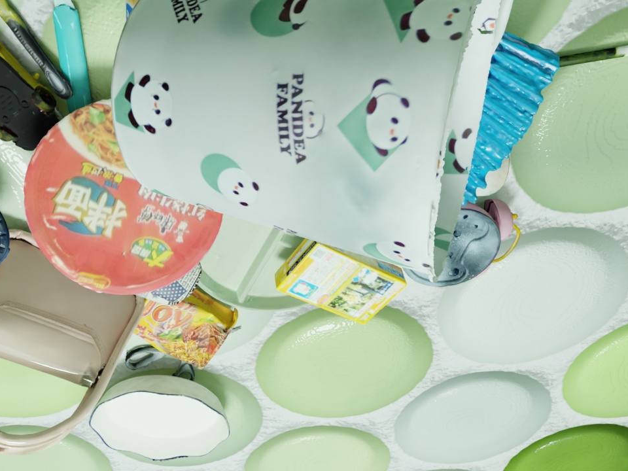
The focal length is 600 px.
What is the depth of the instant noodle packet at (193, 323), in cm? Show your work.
Endpoints: (146, 300), (222, 344)
Physical size ≈ 11.5 cm
Apparent size = √((222 − 146)² + (344 − 300)²) = 88 px
Depth = focal length × physical size / apparent size = 600 × 11.5 / 88 = 78.4 cm
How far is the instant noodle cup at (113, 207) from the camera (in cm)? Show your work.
Endpoints: (41, 139), (181, 278)
Physical size ≈ 20.1 cm
Apparent size = √((181 − 41)² + (278 − 139)²) = 197 px
Depth = focal length × physical size / apparent size = 600 × 20.1 / 197 = 61.2 cm
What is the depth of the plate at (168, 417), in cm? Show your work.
Endpoints: (89, 419), (226, 419)
Physical size ≈ 20.6 cm
Apparent size = 226 − 89 = 137 px
Depth = focal length × physical size / apparent size = 600 × 20.6 / 137 = 90.2 cm
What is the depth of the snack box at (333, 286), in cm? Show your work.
Endpoints: (286, 259), (390, 300)
Physical size ≈ 13.7 cm
Apparent size = √((390 − 286)² + (300 − 259)²) = 112 px
Depth = focal length × physical size / apparent size = 600 × 13.7 / 112 = 73.4 cm
